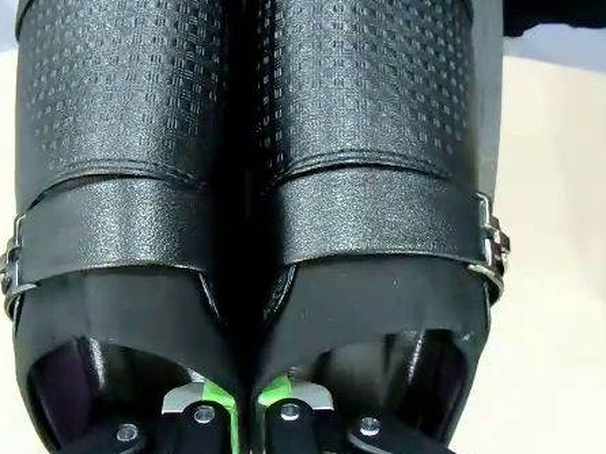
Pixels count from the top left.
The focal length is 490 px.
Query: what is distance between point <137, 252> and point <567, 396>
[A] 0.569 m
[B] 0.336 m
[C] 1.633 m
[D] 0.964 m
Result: [B]
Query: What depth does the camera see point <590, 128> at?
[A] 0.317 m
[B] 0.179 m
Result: [A]
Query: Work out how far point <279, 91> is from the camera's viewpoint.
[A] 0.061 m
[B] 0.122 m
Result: [B]
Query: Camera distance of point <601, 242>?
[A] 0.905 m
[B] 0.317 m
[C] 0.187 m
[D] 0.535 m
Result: [B]
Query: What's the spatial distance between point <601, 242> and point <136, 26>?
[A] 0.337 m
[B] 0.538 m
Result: [A]
